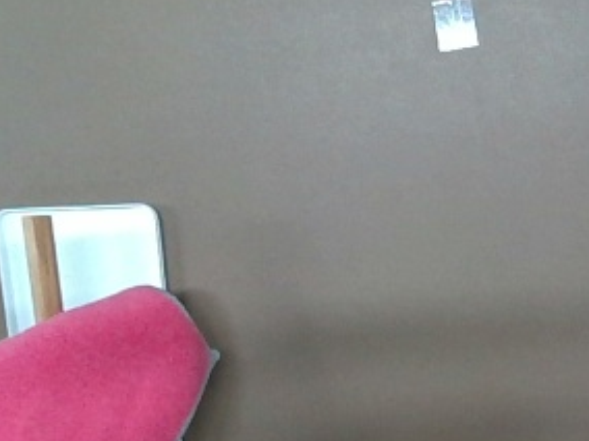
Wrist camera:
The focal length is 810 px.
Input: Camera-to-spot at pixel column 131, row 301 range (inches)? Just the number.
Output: 18.5
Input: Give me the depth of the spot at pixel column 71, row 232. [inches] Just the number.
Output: 21.6
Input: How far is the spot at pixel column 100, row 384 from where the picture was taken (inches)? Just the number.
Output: 17.7
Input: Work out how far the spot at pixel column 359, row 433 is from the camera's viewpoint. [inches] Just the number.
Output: 20.7
